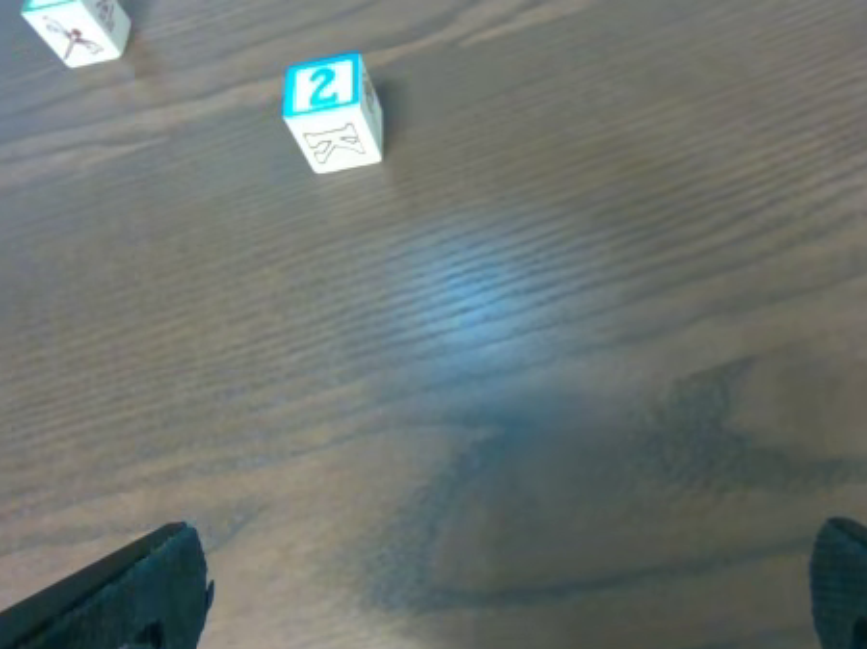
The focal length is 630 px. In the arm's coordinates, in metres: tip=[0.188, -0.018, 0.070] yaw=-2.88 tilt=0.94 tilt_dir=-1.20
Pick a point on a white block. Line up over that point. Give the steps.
White block: pixel (83, 27)
Spot straight below the gripper: (547, 623)
Error right in the picture ≈ -0.210 m
Error up in the picture ≈ 0.257 m
Picture right, in the arm's axes = (cos(yaw), sin(yaw)) = (cos(-2.88), sin(-2.88)) = (-0.966, -0.259)
Picture up, in the arm's axes = (-sin(yaw), cos(yaw)) = (0.259, -0.966)
Move = error right × picture right + error up × picture up = -0.210 × (-0.966, -0.259) + 0.257 × (0.259, -0.966) = (0.269, -0.194) m
Target = tip + move = (0.188, -0.018) + (0.269, -0.194) = (0.457, -0.212) m
Distance to move = √(0.269² + (-0.194)²) = 0.332 m
Lined up already (within 0.02 m)? 0.332 ≥ 0.02, so no
